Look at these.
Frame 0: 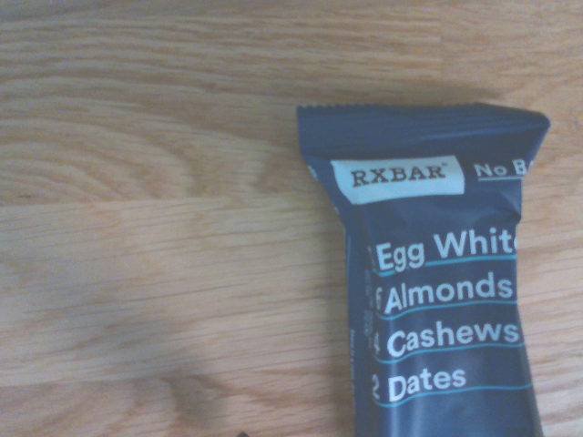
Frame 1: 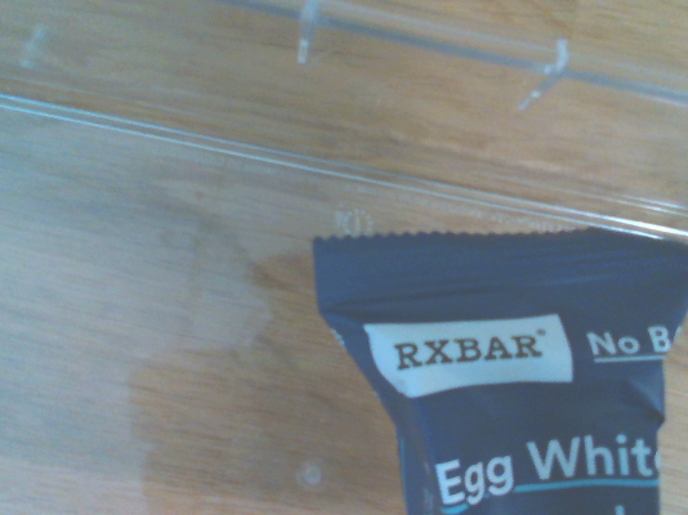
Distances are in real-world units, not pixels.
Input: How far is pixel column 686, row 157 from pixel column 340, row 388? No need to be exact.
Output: That's roughly 107 mm.
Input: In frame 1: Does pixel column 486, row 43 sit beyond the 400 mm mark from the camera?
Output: No
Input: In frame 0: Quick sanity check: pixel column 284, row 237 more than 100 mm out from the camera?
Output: Yes
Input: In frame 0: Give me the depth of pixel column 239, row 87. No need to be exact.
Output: Around 159 mm.
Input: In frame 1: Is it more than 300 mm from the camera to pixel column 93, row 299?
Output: No
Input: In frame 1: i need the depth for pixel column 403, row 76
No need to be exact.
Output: It's 194 mm away.
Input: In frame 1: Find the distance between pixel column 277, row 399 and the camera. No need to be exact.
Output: Approximately 191 mm.
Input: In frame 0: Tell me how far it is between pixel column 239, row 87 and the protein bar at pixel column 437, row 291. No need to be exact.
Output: Around 79 mm.
